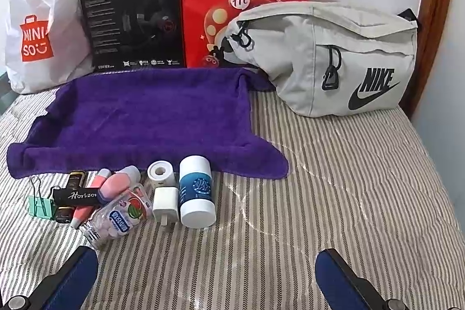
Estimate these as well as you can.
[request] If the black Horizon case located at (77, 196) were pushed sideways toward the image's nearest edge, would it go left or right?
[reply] left
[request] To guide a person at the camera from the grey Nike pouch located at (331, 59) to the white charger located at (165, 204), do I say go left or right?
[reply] left
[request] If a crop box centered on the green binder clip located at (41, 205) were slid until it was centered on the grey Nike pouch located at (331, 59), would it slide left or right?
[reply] right
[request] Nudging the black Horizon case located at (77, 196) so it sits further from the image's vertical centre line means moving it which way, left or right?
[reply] left
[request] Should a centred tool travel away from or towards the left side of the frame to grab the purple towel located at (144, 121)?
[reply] towards
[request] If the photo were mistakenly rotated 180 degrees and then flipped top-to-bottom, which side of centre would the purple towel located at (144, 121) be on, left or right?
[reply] right
